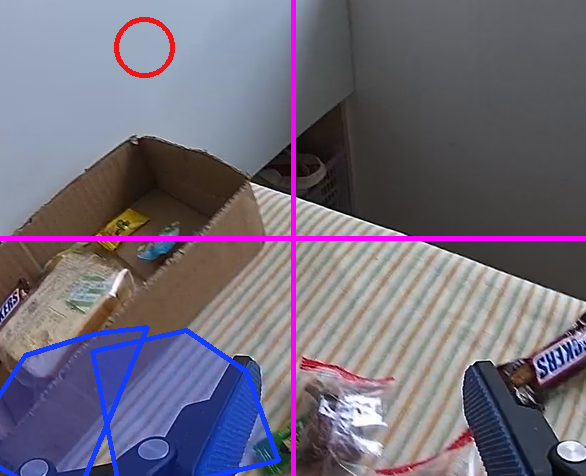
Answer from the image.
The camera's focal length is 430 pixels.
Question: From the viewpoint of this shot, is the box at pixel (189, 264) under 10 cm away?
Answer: no

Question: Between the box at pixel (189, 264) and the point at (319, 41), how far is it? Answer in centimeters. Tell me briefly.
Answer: About 50.4 cm apart.

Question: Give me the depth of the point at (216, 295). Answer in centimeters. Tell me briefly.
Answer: Roughly 30.8 cm from the viewpoint.

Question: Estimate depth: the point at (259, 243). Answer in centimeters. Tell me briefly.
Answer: 32.7 cm or so.

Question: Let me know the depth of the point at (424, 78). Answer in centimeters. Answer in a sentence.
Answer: I'd estimate 65.2 cm.

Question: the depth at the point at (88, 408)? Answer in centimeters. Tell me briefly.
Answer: 23.6 cm from the camera.

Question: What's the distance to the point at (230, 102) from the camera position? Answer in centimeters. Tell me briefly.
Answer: Estimated at 53.7 cm.

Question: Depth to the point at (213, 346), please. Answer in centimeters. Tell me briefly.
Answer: Estimated at 27.9 cm.

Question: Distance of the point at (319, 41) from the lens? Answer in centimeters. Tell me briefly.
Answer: Estimated at 63.2 cm.

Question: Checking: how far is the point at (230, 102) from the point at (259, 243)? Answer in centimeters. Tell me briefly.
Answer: Close to 28.4 cm.

